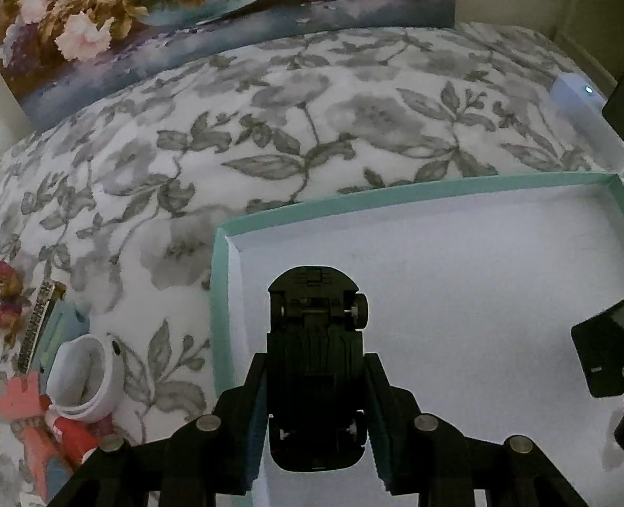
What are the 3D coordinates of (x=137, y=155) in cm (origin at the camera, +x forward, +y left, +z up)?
(25.3, 15.7, 9.2)

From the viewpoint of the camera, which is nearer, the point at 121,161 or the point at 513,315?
the point at 513,315

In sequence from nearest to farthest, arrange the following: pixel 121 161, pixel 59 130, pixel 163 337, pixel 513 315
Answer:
pixel 513 315, pixel 163 337, pixel 121 161, pixel 59 130

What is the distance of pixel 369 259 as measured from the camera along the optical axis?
18.1 cm

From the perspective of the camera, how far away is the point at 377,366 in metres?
0.102

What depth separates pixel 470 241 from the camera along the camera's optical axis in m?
0.179

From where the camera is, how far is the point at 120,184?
23.9 cm

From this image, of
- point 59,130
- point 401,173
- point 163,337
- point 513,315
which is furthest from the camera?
point 59,130

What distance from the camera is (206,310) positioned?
7.16 inches

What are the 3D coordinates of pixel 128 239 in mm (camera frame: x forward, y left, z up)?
(212, 136, 13)

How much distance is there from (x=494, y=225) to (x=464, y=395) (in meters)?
0.106

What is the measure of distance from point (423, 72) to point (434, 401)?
0.277 meters

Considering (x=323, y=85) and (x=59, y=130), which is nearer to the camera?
(x=323, y=85)

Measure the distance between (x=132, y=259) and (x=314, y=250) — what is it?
0.129 meters

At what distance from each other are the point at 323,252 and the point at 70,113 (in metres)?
0.421

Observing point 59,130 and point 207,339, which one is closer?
point 207,339

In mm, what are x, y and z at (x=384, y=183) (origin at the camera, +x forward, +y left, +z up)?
(206, -47, 47)

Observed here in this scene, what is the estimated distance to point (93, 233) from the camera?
221mm

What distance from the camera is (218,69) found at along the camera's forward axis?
0.298 metres

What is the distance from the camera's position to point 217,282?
0.157m

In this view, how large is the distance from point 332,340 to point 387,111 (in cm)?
20.2

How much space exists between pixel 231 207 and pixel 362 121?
0.393ft

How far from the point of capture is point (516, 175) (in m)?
0.165
